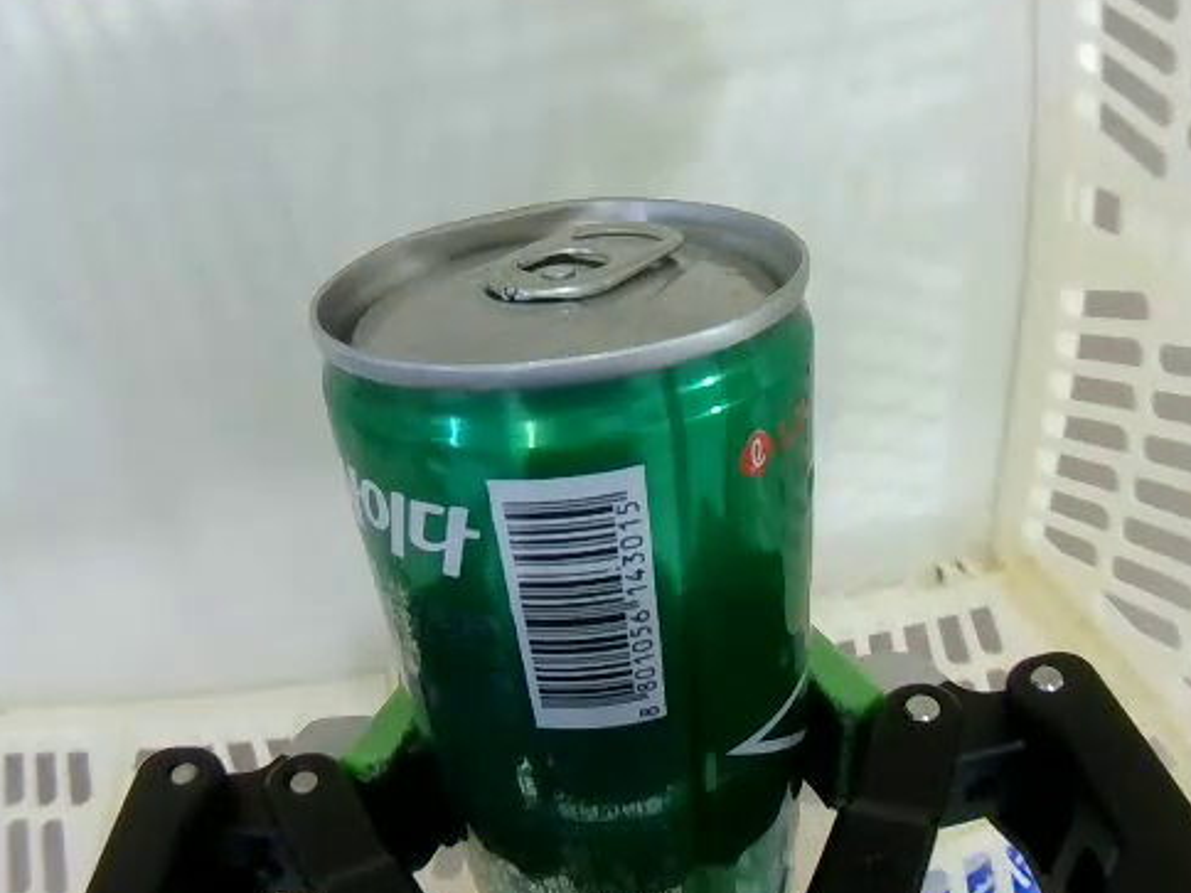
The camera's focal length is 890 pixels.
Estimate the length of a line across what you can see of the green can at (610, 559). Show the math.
True size ~ 5.1 cm
Opposite edges: (375, 575), (807, 546)
Size in pixels = sqrt((807 - 375)**2 + (575 - 546)**2) = 433 px
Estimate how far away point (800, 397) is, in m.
0.095
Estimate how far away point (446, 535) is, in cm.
9.0
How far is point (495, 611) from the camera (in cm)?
9.2
